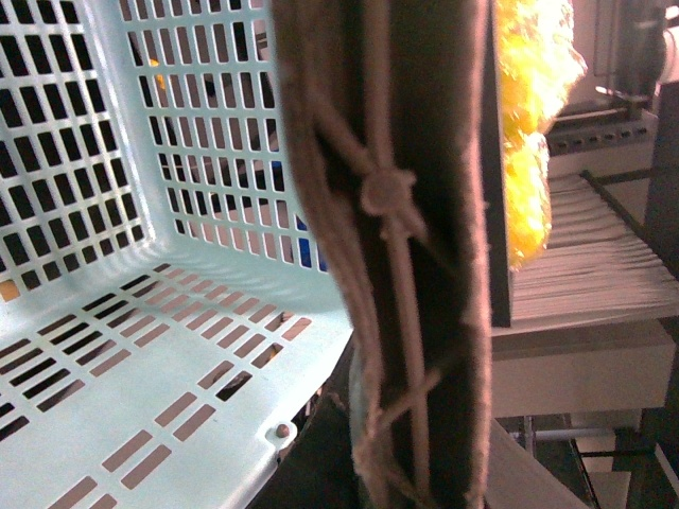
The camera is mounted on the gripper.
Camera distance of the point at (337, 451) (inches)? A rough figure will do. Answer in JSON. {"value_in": 3}
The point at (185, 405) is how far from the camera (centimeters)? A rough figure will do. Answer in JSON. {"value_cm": 22}
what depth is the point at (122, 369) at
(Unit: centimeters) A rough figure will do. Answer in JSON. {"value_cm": 25}
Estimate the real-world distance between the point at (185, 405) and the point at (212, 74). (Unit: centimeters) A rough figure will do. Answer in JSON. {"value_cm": 20}
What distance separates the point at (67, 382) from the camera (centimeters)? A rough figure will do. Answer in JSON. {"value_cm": 24}
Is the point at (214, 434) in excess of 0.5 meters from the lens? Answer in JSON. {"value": false}
